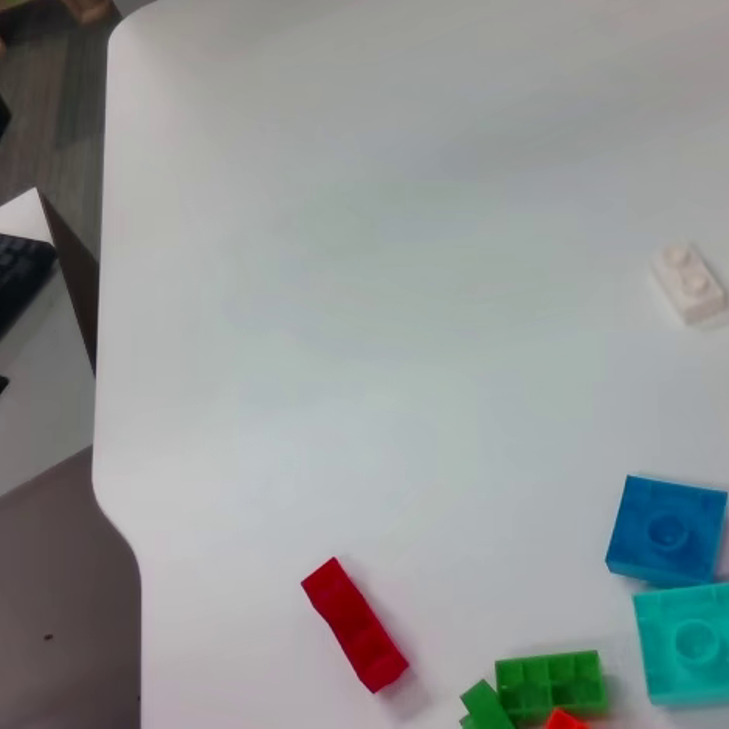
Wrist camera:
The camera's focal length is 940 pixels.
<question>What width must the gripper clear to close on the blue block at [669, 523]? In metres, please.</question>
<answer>0.032 metres.</answer>
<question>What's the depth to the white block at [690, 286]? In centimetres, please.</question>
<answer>35.1 centimetres.</answer>
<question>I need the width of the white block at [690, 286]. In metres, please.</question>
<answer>0.018 metres.</answer>
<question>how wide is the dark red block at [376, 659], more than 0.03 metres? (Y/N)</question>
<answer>N.</answer>
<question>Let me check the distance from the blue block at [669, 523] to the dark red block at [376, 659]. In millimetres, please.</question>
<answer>104 millimetres.</answer>
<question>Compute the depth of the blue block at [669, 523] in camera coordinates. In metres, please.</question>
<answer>0.300 metres.</answer>
